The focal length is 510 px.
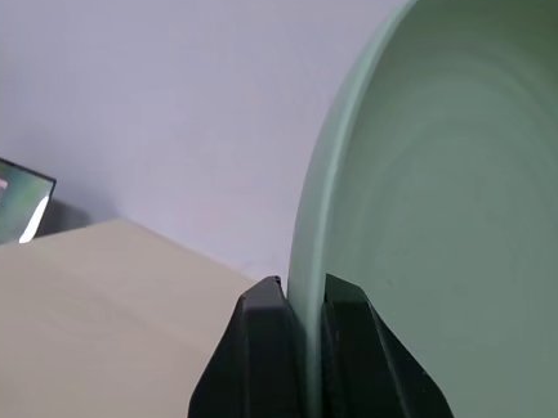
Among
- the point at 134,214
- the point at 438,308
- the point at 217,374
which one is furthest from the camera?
the point at 134,214

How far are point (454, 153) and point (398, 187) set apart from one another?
0.082 feet

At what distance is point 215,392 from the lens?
2.56 inches

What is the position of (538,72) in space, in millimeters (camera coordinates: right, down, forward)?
(78, -41, 163)

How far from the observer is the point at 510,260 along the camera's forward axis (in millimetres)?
159

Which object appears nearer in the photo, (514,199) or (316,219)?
(316,219)

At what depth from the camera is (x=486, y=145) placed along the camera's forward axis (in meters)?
0.154

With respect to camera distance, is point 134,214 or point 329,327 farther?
point 134,214

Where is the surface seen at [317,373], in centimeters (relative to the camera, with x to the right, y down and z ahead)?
(0.6, 2.4, 7.2)

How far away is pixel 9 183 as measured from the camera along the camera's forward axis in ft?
2.908

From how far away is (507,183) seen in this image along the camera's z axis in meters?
0.160

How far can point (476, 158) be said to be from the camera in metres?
0.151

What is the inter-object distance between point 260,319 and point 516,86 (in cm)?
12.5

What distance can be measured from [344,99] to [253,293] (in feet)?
0.118

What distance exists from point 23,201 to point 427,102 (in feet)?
2.855

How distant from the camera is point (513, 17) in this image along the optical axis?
14.7 cm

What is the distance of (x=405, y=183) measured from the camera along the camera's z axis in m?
0.132
